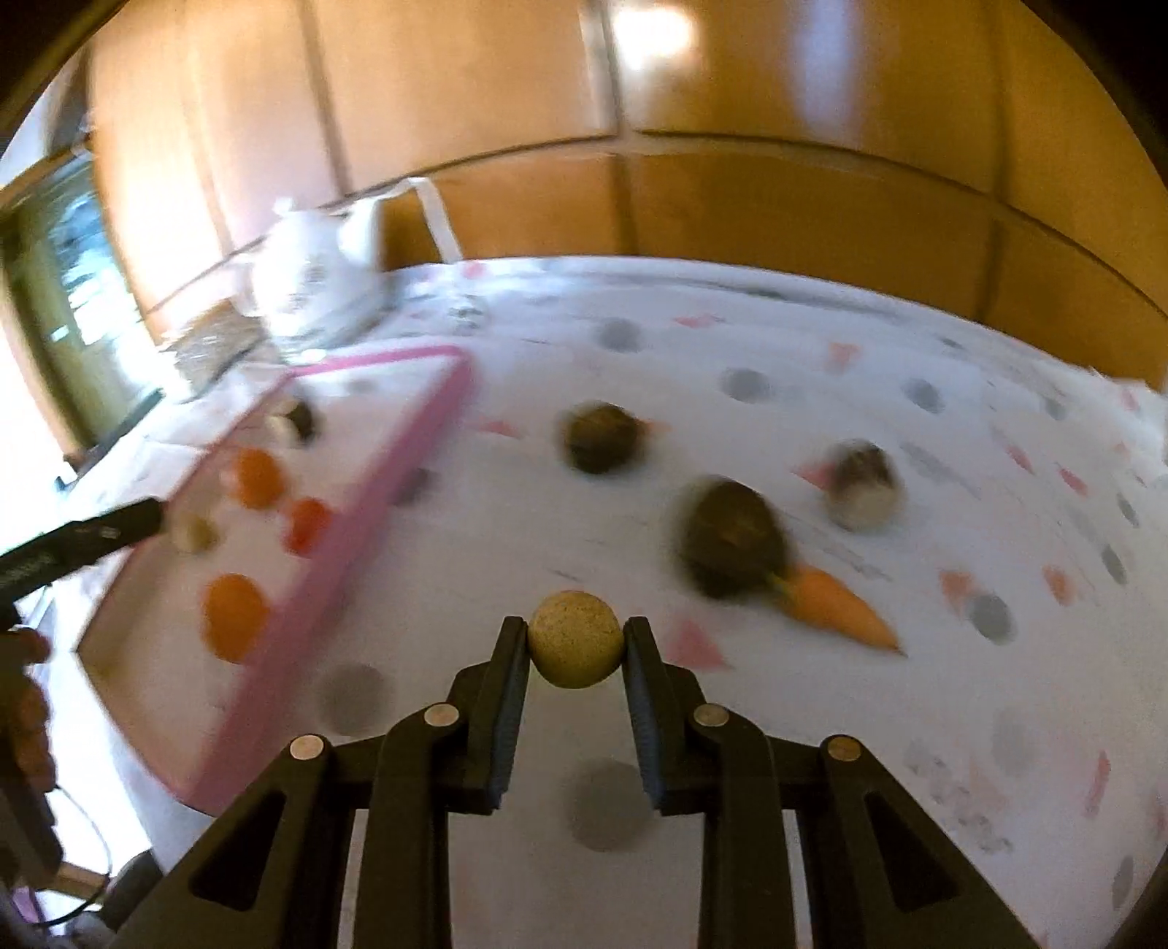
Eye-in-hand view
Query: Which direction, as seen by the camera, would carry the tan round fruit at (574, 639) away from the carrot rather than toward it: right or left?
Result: left
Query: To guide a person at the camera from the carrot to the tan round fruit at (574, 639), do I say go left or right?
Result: left
